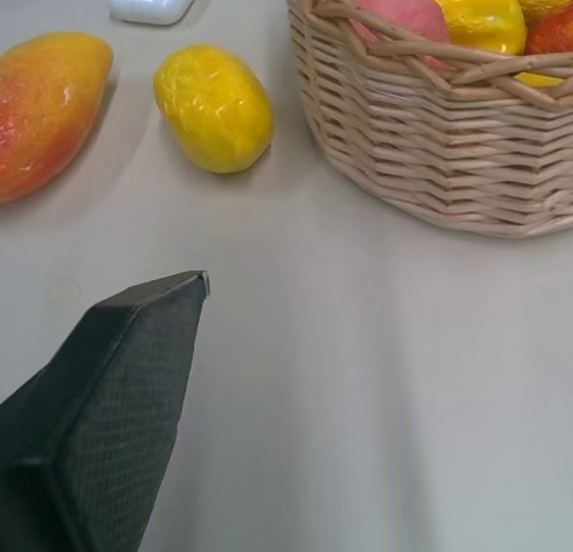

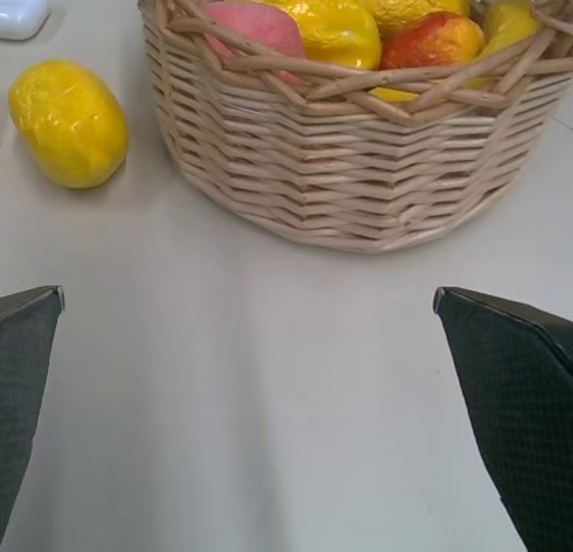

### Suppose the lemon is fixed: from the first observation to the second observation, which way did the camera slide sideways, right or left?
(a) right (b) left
(a)

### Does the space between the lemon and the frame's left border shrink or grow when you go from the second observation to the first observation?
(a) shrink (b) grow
(b)

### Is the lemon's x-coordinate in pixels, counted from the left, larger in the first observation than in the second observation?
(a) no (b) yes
(b)

